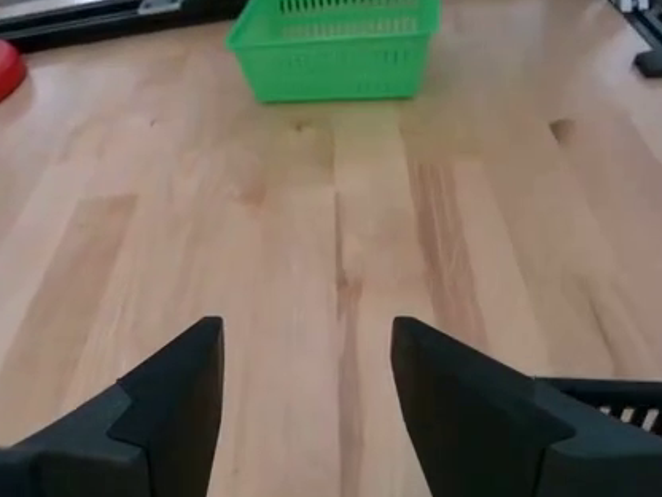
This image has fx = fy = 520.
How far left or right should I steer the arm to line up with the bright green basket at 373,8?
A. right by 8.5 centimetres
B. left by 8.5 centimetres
A
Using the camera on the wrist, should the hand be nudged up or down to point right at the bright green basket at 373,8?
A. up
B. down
A
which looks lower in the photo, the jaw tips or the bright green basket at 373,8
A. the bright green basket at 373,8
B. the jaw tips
B
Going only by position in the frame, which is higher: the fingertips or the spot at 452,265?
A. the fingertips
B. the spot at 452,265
B
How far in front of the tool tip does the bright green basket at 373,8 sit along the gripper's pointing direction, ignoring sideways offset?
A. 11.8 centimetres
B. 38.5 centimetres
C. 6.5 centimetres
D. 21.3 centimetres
B
